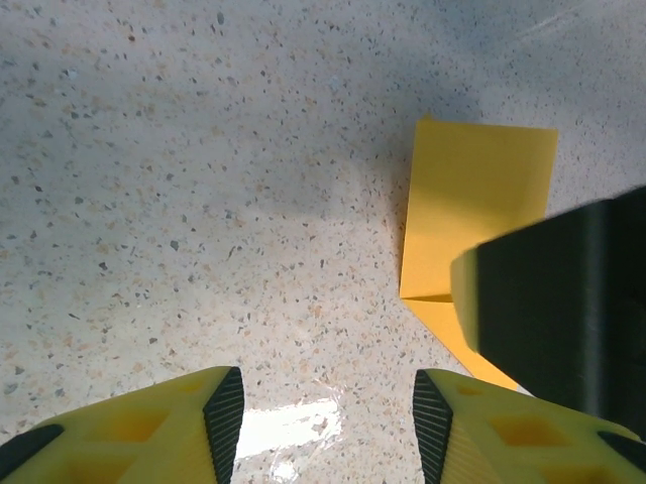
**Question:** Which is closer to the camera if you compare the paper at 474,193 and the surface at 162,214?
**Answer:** the surface at 162,214

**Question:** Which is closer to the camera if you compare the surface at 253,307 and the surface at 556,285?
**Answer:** the surface at 556,285

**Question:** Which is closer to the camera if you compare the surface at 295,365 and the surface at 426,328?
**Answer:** the surface at 295,365

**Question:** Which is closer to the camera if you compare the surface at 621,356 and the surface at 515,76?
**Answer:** the surface at 621,356

